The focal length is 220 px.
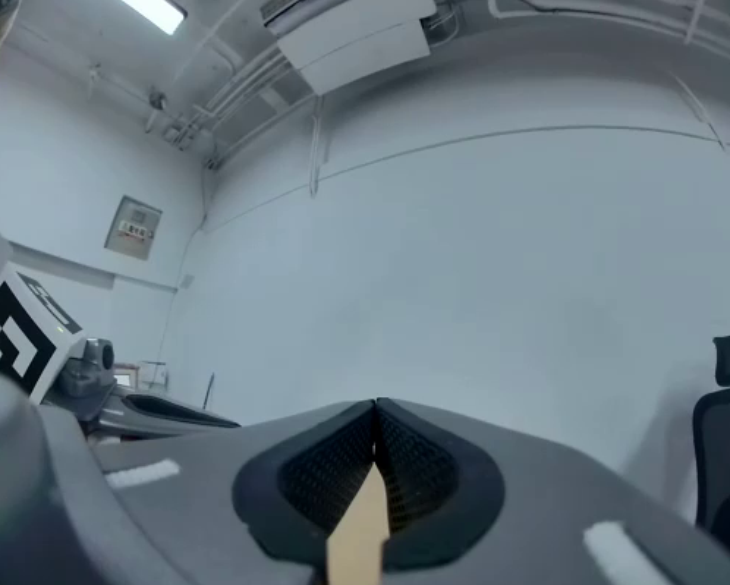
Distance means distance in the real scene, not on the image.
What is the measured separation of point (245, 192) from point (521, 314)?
2.186 m

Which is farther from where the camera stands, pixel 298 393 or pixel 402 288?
pixel 298 393

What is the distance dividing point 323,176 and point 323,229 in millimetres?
399

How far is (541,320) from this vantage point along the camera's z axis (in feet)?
2.031

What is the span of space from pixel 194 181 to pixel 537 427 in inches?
134.21

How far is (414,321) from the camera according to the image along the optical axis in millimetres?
841

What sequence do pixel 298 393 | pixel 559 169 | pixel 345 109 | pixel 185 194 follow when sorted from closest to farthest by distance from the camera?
pixel 559 169 < pixel 298 393 < pixel 345 109 < pixel 185 194

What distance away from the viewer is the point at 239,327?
138.5 centimetres

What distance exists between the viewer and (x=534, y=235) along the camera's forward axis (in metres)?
0.679

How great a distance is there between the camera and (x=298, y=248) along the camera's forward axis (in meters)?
1.251

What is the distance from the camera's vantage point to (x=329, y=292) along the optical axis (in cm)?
107.2

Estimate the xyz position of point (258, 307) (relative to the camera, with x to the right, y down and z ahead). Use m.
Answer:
(-0.663, 0.091, 1.322)

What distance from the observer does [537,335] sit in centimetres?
61.7

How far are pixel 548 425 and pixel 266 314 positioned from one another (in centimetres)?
143.9

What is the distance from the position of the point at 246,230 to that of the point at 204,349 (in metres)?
1.022

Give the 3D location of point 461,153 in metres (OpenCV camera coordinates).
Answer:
(0.445, -0.661, 0.890)

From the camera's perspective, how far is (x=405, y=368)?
0.818 metres

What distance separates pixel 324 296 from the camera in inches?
42.53

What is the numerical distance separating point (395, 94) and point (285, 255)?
4.297 ft

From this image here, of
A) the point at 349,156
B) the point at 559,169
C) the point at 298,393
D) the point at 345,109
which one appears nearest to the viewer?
the point at 559,169

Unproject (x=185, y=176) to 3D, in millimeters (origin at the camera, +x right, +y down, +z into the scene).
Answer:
(-2034, -1286, 1964)

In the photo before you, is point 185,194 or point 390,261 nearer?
point 390,261

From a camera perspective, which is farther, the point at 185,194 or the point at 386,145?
the point at 185,194
